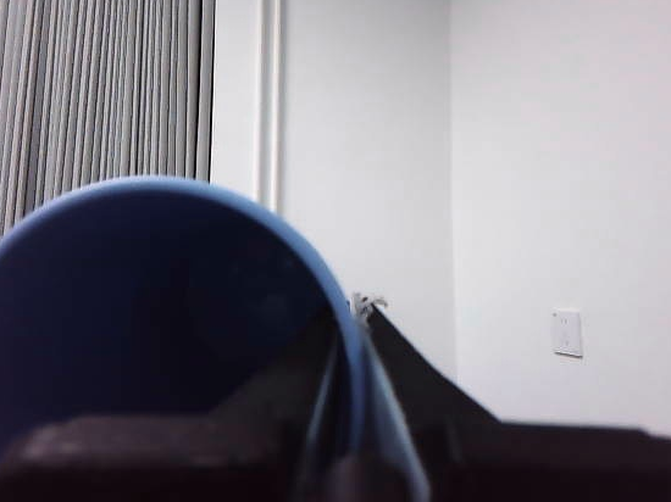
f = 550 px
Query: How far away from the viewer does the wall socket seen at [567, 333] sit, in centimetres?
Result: Estimated at 123.3 cm.
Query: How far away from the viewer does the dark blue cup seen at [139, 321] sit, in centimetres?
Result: Estimated at 16.4 cm.
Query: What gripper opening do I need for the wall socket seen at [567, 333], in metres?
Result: Something like 0.074 m.
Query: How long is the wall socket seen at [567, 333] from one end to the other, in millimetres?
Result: It comes to about 107 mm.
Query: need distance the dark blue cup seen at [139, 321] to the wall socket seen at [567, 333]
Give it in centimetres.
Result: About 122.3 cm.
